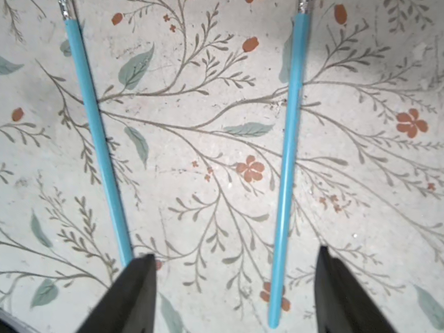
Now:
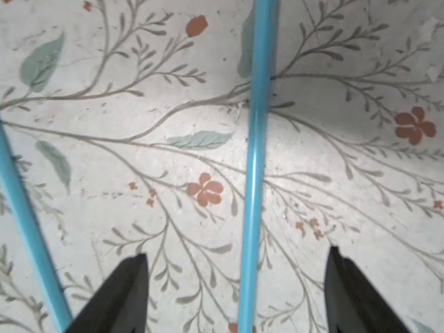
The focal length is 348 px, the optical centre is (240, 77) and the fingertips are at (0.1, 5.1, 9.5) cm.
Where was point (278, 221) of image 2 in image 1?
[306, 196]
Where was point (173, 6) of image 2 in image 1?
[234, 30]
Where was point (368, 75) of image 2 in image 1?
[375, 84]
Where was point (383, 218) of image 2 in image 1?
[388, 196]
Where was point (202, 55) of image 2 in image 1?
[253, 65]
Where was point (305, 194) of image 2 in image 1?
[327, 174]
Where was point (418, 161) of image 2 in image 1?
[415, 151]
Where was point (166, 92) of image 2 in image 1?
[225, 92]
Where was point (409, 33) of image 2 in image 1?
[406, 53]
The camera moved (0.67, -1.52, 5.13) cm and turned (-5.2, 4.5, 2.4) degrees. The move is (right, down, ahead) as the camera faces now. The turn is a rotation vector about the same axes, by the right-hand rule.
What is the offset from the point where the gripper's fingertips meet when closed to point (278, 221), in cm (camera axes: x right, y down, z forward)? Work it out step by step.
In image 1: (306, 196)
Lens distortion: small
Corrected for the turn = (306, 196) rotated by (5.2, -4.5, -2.4) degrees = (281, 158)
Shift in y = 158 - 221 = -63 px
Pixels from centre = 158 - 77 = 81 px
Depth = (focal length * move down - pixels from centre * move ahead) / shift = (348 * (-1.52) - 81 * 5.13) / (-63) = (-528.96 - 415.53) / (-63) = -944.49 / (-63) = 15.0 cm
Right of the camera ~ 1.7 cm
Down from the camera ~ 5.8 cm
From the fingertips = (right, down, depth) - fingertips = (1.7, 5.8, 15.0) - (0.1, 5.1, 9.5) = (1.6, 0.7, 5.5) cm
Between the fingers? no
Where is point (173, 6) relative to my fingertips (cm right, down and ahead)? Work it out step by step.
In image 1: (234, 30)
Lens distortion: small
Corrected for the turn = (234, 30) rotated by (5.2, -4.5, -2.4) degrees = (204, -2)
Shift in x = 204 - 173 = 31 px
Pixels from centre = 204 - 240 = -36 px
Depth = (focal length * move right - pixels from centre * move ahead) / shift = (348 * 0.67 - (-36) * 5.13) / 31 = (233.16 - (-184.68)) / 31 = 417.84 / 31 = 13.5 cm
Right of the camera ~ -2.6 cm
Down from the camera ~ -2.6 cm
From the fingertips = (right, down, depth) - fingertips = (-2.6, -2.6, 13.5) - (0.1, 5.1, 9.5) = (-2.7, -7.7, 4.0) cm
Between the fingers? no
